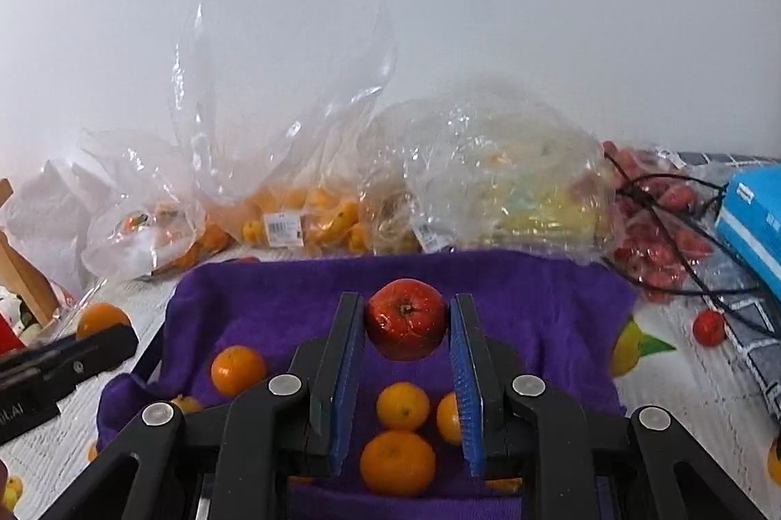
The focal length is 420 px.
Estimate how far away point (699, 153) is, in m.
0.406
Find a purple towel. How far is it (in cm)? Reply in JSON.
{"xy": [559, 312], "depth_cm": 26.0}
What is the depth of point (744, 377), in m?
0.196
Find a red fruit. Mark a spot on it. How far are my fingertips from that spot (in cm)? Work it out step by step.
Where the fingertips would meet: at (410, 315), depth: about 12.9 cm
Red fruit: at (404, 315), depth: about 11.1 cm
Forward = object depth - fingertip depth = 11.1 - 12.9 = -1.8 cm
Right of the fingertips: about -0.2 cm
Down from the fingertips: about -0.5 cm
Total distance = sqrt(forward^2 + right^2 + down^2) = sqrt((-1.8)^2 + (-0.2)^2 + (-0.5)^2) = 1.9 cm
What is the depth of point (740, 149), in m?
0.416
